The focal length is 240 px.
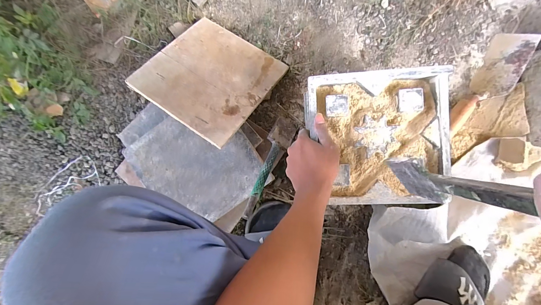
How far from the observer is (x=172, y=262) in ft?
0.66

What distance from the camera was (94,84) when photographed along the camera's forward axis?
1.994 ft

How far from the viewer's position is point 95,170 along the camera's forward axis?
60.0 centimetres

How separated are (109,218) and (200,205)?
0.34 metres

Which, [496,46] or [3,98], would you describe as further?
[3,98]

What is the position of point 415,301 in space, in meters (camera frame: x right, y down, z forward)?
(0.305, 0.313, 0.499)

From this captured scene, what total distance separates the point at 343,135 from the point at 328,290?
36.8 centimetres

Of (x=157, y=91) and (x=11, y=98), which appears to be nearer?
(x=157, y=91)

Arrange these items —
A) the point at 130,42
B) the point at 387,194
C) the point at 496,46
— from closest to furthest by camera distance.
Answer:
the point at 387,194
the point at 496,46
the point at 130,42

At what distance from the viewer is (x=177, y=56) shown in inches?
20.19

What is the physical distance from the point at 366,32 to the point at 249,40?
0.27 m

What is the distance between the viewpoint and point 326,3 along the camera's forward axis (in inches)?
21.53

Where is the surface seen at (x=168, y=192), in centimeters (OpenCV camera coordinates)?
(-22.4, 8.9, 51.9)

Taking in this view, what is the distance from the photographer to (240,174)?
503 mm

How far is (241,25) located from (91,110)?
1.438 feet

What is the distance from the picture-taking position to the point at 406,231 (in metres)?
0.45

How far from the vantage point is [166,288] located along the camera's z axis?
19.3 centimetres

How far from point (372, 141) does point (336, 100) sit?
93 millimetres

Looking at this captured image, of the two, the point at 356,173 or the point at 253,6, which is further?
the point at 253,6

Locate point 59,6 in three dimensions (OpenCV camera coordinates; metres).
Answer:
(-0.511, -0.352, 0.573)

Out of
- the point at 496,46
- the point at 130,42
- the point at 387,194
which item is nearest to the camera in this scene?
the point at 387,194

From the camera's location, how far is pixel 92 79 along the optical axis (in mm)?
602

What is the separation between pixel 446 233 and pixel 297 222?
0.31 metres
